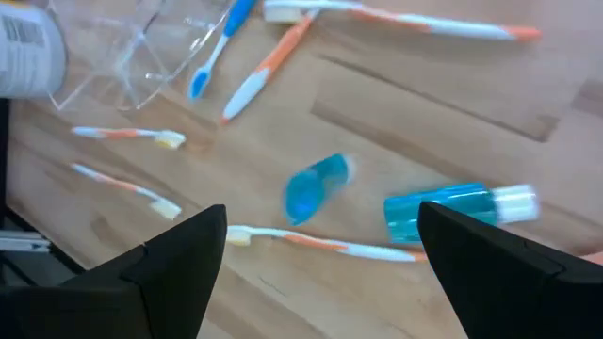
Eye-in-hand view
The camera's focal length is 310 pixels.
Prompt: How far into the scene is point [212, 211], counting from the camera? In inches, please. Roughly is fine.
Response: 4 inches

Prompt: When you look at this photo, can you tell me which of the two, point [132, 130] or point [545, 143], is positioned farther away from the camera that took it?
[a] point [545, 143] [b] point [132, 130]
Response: [b] point [132, 130]

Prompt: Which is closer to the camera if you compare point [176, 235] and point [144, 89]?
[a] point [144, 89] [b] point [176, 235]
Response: [b] point [176, 235]

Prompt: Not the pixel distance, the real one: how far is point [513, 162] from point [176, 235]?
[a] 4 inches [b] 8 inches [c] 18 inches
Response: [b] 8 inches

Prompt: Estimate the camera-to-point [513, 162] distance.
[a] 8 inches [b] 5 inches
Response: [a] 8 inches

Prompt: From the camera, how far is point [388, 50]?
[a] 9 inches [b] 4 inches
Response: [a] 9 inches

